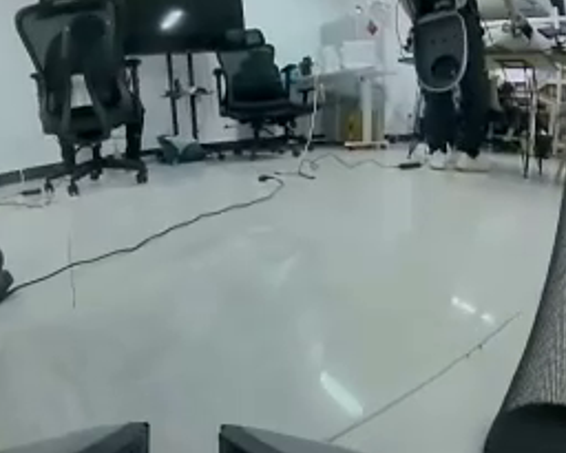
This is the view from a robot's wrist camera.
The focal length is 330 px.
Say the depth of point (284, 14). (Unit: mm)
About 3723 millimeters.
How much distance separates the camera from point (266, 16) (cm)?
About 360.3 centimeters.
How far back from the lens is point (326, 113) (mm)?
About 4224 millimeters.
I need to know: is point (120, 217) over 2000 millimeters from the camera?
No.
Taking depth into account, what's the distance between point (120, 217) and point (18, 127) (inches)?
About 95.2 inches.
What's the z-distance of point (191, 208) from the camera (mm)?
About 1105 millimeters.
